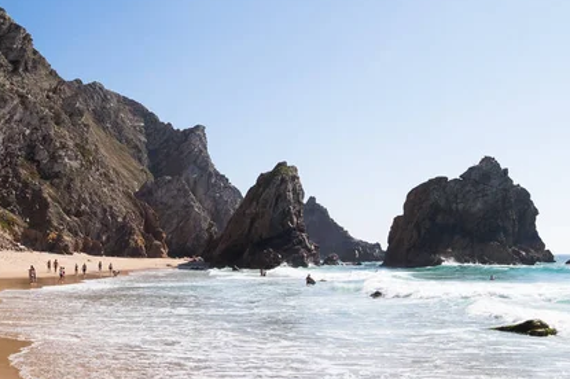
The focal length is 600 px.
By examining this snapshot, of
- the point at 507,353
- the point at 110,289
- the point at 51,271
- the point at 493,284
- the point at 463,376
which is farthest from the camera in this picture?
the point at 51,271

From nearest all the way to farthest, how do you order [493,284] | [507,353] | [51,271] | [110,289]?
[507,353] → [110,289] → [493,284] → [51,271]

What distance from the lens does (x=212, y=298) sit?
37.5 m

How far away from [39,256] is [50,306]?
179 feet

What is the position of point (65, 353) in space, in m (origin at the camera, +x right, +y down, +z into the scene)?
(-5.58, 4.17, 15.04)

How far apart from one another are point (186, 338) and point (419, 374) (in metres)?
8.05

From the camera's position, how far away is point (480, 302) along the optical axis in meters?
33.0

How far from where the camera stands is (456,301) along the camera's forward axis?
3598 cm

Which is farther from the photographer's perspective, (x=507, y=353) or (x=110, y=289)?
(x=110, y=289)

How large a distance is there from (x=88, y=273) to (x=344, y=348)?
56.6 meters

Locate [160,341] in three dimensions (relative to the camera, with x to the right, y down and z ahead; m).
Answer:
(-3.79, 4.61, 18.09)

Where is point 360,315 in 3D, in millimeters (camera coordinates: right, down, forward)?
(3509, 5873, 28239)

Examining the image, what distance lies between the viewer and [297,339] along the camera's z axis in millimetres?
19395

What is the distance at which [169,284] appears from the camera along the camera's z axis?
51434 mm

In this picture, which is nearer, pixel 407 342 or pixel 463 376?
pixel 463 376

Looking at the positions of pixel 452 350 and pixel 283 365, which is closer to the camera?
pixel 283 365

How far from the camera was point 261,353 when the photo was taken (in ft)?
53.9

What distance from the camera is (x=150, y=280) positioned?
57.8 meters

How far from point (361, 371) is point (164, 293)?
28907 mm

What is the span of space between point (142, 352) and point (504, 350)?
10.3 meters

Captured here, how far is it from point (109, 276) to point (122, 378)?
53773mm

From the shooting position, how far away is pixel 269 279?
68642mm

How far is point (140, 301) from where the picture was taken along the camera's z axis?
33.4 metres
